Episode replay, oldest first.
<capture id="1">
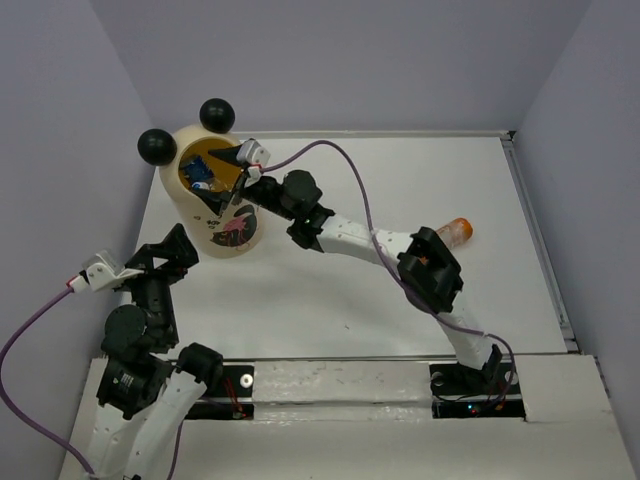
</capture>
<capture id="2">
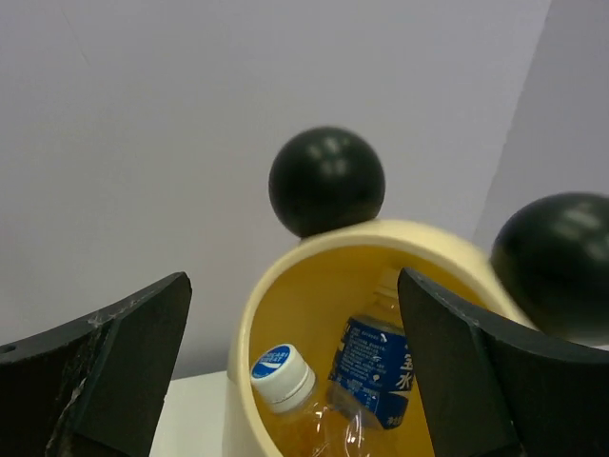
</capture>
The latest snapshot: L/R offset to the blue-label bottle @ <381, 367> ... 56 millimeters right
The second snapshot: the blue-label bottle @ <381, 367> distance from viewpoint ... 254 millimeters
